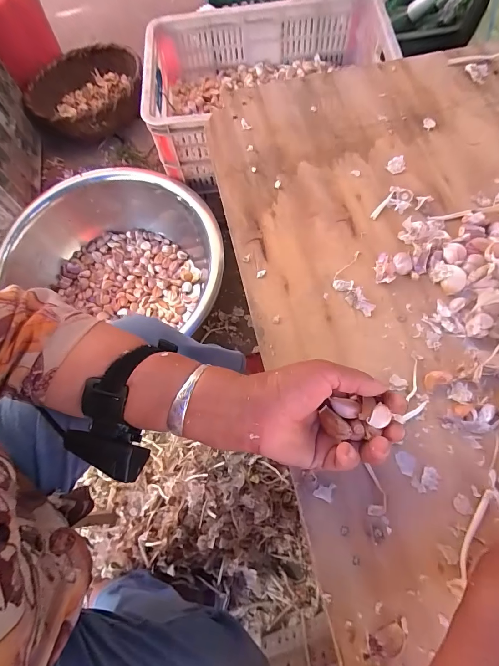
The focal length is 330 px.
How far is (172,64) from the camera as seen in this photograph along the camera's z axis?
828mm

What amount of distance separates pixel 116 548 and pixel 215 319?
515mm

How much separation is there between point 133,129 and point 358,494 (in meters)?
1.13

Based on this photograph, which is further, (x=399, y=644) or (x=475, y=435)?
(x=475, y=435)

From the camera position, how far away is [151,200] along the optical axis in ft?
2.62

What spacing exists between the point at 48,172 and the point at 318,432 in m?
1.13

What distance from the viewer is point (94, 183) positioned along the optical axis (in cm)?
76.4

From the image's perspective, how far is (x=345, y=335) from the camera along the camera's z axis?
36.5 cm

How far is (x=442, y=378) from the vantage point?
0.34 meters

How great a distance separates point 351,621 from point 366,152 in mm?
523

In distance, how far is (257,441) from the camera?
256mm

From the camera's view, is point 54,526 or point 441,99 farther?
point 441,99

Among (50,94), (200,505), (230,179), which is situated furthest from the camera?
(50,94)

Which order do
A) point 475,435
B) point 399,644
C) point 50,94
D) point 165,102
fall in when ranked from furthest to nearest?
point 50,94 → point 165,102 → point 475,435 → point 399,644

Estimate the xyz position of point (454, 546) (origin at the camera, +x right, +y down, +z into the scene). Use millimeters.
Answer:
(183, 191, 297)

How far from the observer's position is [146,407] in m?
0.28

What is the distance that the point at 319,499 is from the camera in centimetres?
31.4

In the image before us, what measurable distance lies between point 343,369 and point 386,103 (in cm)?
42.9

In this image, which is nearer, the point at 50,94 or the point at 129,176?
the point at 129,176

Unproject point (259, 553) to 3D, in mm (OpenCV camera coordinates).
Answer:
(19, 427, 644)

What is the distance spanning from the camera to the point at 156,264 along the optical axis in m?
0.85

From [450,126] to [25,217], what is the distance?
29.43 inches

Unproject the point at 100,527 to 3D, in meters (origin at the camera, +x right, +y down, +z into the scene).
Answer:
(-0.303, 0.396, 0.677)
